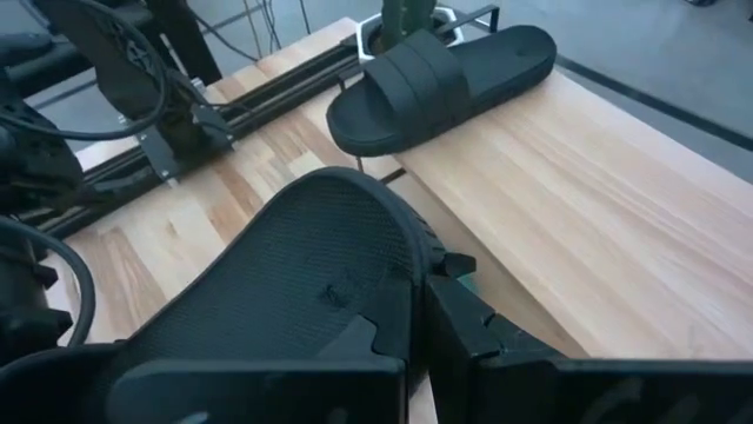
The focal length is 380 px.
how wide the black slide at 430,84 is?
Roughly 92 mm.
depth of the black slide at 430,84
Roughly 325 mm.
